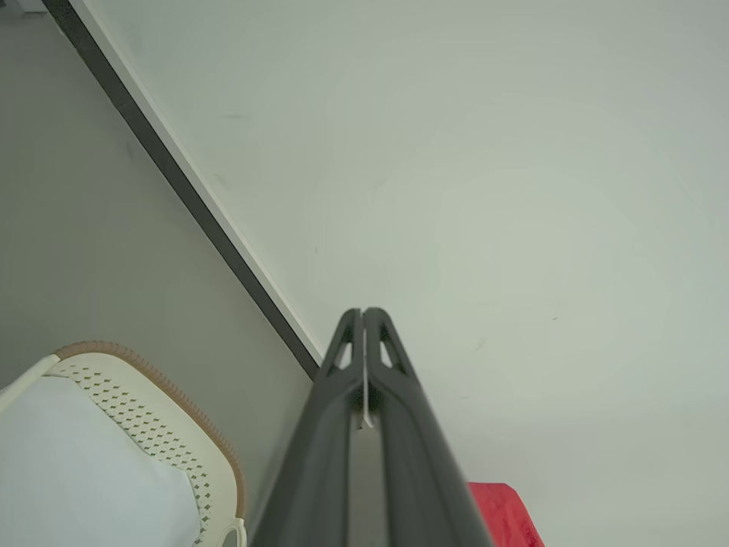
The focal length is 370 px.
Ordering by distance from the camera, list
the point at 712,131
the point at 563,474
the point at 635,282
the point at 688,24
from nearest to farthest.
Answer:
the point at 688,24 → the point at 712,131 → the point at 635,282 → the point at 563,474

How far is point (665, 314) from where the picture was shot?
739mm

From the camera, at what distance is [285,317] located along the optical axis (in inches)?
33.27

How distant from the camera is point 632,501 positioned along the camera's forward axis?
1.08 m

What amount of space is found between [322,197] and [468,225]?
277 mm

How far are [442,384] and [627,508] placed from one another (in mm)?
797

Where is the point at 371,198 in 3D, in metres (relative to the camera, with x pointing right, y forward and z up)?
(0.013, 0.690, 0.138)

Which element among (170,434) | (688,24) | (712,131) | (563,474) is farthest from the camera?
(563,474)

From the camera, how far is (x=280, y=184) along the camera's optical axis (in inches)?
27.38

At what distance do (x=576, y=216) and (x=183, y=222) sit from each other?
2.398 ft

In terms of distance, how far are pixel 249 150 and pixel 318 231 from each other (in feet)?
0.63

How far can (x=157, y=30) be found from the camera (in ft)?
1.91

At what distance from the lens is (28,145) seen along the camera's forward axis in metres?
0.49

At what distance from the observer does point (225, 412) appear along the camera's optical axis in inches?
25.94

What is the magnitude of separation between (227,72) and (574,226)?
65.3cm

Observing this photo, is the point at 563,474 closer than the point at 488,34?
No

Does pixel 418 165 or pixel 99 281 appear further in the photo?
pixel 418 165

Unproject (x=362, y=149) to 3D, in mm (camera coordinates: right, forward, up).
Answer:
(-3, 646, 214)

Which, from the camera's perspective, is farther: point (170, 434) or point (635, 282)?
point (635, 282)

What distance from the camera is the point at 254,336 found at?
0.80m

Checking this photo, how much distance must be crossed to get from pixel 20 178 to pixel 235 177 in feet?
1.04

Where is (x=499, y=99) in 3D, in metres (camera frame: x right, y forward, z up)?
(0.209, 0.584, 0.270)

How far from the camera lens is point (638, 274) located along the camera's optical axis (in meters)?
0.70
